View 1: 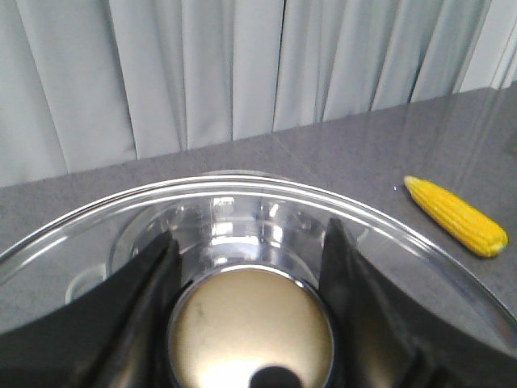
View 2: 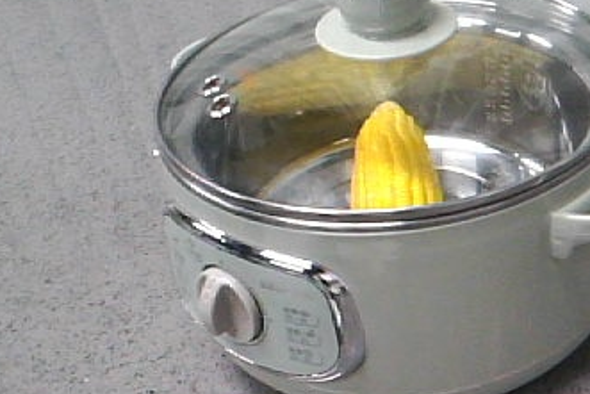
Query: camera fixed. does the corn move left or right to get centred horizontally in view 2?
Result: left
